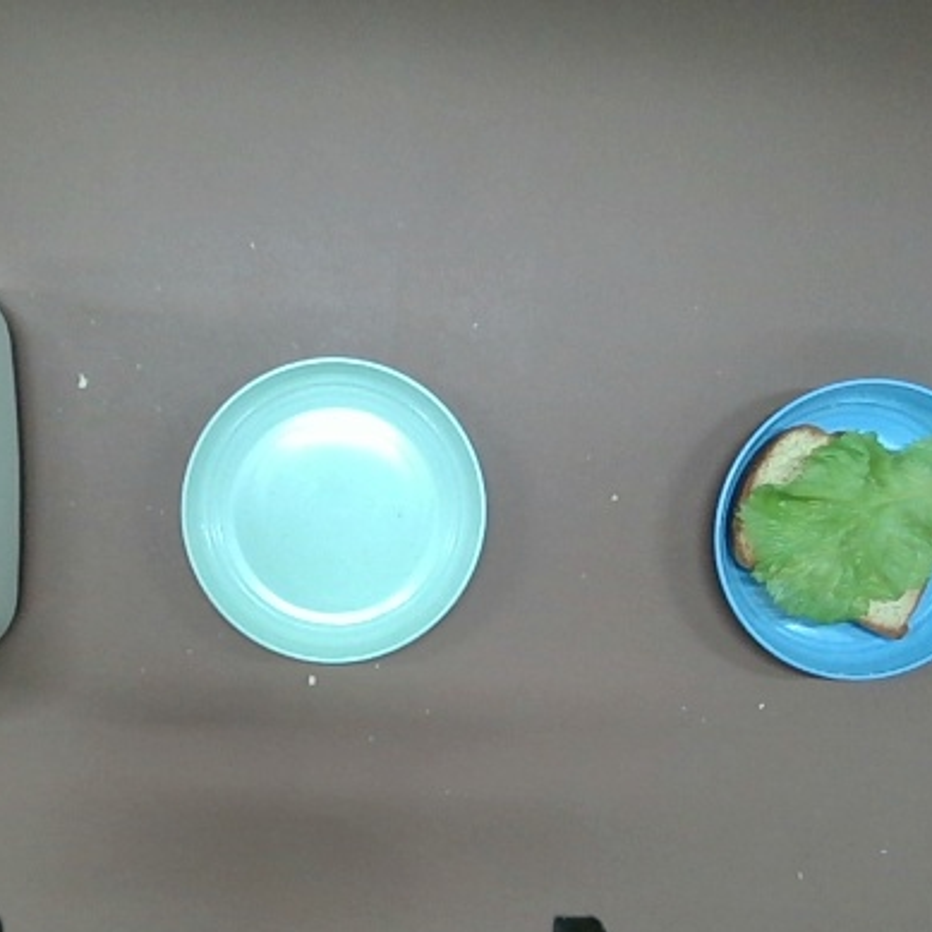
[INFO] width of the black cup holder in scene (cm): Black cup holder not visible
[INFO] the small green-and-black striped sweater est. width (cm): Small green-and-black striped sweater not found
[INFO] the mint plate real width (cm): 19.9
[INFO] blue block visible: False
